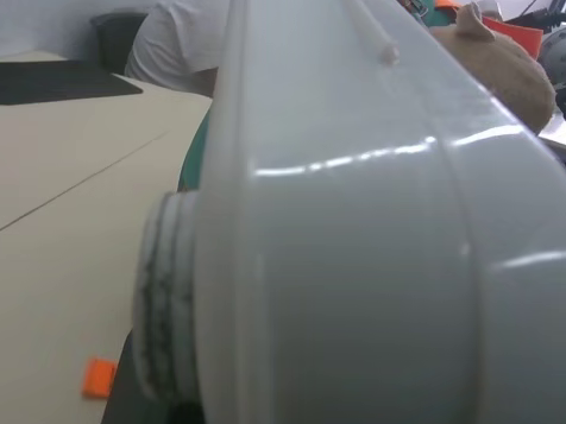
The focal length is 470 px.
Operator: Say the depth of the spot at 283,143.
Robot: 60 millimetres
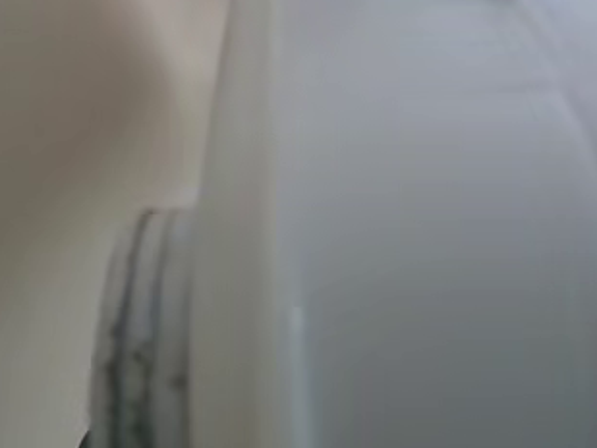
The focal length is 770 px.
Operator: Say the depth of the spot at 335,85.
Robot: 64 millimetres
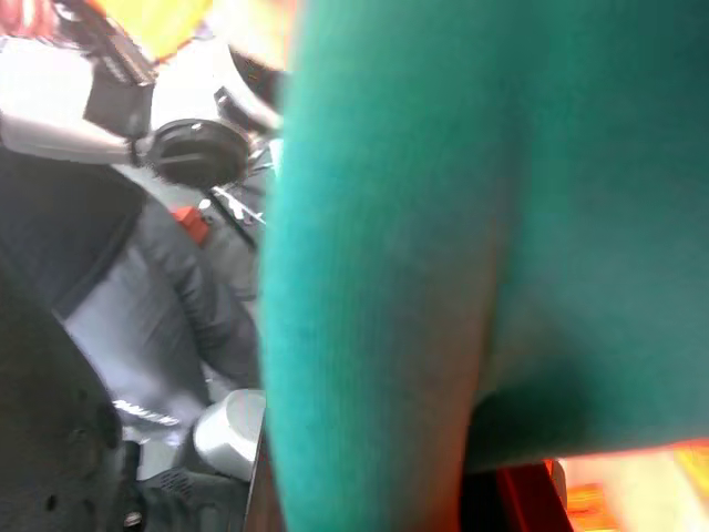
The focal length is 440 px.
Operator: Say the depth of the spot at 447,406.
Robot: 56 millimetres
